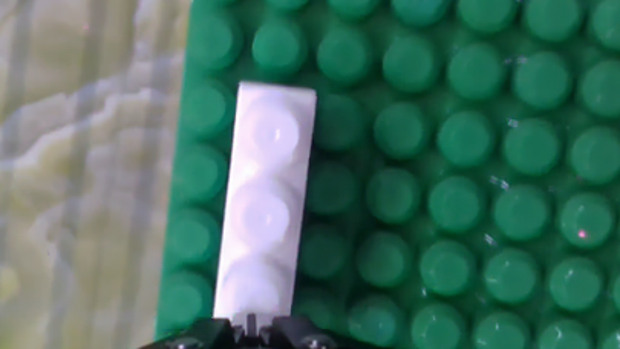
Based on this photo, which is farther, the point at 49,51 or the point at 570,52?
the point at 49,51

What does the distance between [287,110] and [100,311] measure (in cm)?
21.0

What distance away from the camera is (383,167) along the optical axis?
34.5 centimetres

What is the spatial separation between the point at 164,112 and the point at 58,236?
9.5 centimetres

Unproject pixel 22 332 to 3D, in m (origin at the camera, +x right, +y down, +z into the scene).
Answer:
(-0.169, 0.093, 0.403)

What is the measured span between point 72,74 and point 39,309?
0.139 metres

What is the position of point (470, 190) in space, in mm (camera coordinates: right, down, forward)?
(77, 8, 342)

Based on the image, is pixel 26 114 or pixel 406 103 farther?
pixel 26 114

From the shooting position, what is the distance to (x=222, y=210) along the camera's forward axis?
34.0 cm

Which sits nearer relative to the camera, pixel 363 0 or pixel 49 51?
pixel 363 0

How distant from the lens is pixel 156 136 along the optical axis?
39.0 centimetres

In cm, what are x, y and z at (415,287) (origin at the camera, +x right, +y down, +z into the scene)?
(5.3, 5.6, 35.5)

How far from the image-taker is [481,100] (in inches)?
13.28

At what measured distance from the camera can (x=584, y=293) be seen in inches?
13.97

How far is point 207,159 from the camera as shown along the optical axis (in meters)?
0.331

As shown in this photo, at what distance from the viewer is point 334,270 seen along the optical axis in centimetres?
34.4

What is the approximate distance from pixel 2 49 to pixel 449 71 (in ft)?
0.802

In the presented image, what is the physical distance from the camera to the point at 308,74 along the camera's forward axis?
33.4cm

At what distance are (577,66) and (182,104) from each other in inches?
7.61

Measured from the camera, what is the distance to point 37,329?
0.404 meters
